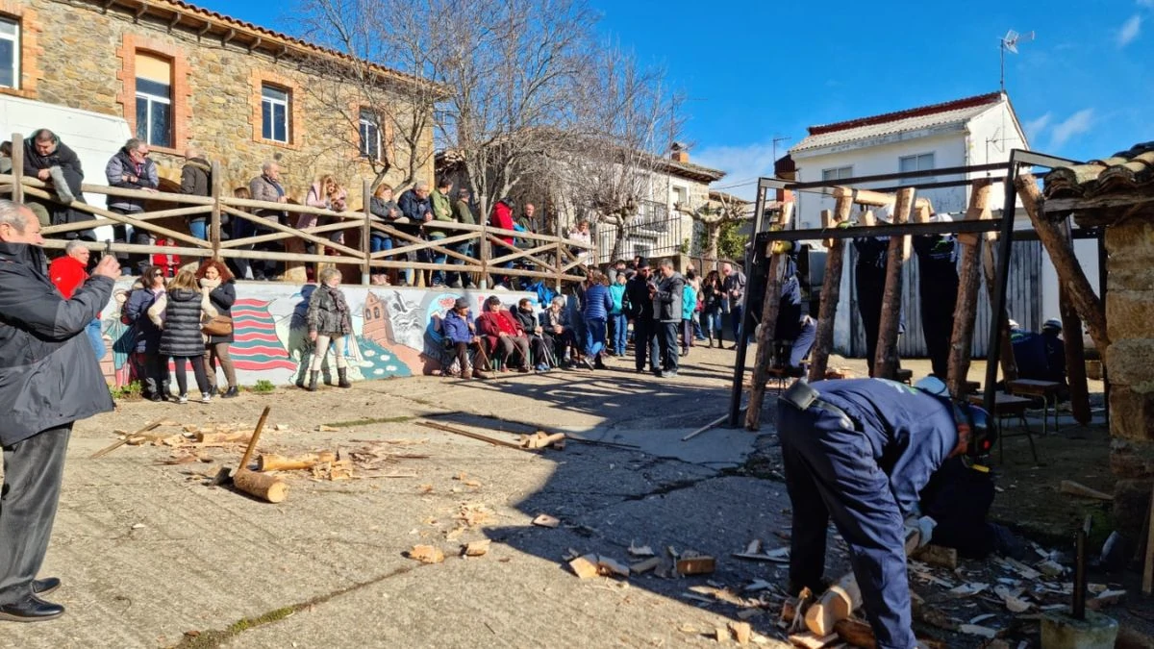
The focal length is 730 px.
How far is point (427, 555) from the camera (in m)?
4.016
